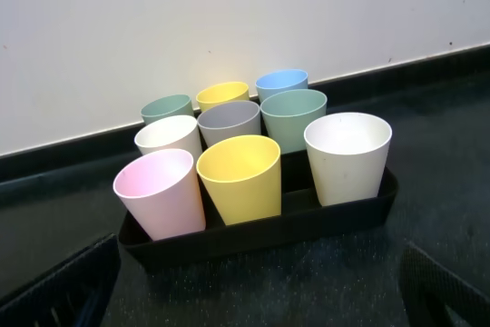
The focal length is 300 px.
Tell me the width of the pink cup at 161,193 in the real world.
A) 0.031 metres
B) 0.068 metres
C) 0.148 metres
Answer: B)
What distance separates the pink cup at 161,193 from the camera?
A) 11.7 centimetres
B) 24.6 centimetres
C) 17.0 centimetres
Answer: B)
